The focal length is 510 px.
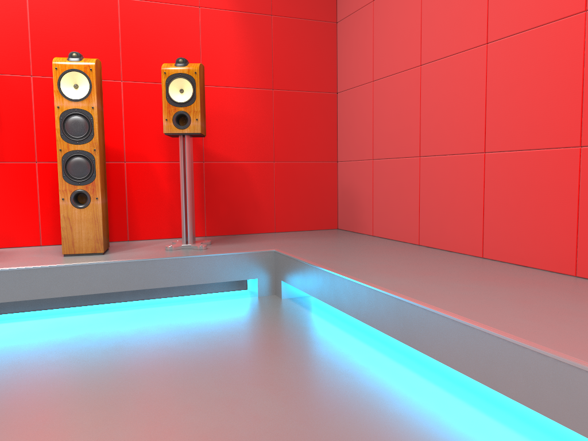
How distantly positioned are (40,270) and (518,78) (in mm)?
2300

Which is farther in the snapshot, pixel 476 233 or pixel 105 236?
pixel 105 236

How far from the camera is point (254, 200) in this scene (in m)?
3.55

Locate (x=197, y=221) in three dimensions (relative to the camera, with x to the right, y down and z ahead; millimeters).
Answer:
(-643, 6, 3407)

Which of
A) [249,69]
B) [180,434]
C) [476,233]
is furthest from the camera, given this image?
[249,69]

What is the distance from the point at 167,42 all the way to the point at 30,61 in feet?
2.65

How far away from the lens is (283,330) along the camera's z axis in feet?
7.10

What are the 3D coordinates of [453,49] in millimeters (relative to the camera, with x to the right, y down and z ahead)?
(801, -862, 2561)

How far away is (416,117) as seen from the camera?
287 cm

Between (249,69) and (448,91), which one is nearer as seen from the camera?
(448,91)

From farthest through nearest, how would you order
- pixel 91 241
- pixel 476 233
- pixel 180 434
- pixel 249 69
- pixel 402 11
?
pixel 249 69 → pixel 402 11 → pixel 91 241 → pixel 476 233 → pixel 180 434

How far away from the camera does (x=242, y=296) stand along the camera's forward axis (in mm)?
2781

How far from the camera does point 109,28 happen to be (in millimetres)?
3109

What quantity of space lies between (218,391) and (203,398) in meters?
0.06

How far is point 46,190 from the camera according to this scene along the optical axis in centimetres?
304

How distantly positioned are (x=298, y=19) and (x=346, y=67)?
1.54 feet

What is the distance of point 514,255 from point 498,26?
1.03m

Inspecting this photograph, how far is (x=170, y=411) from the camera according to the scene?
1430mm

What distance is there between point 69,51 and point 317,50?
5.37 feet

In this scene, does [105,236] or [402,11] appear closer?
[105,236]

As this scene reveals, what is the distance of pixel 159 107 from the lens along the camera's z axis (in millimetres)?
3255

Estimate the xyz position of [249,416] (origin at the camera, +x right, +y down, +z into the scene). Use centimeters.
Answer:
(-12, 54, 140)

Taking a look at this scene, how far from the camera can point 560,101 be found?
6.58 ft
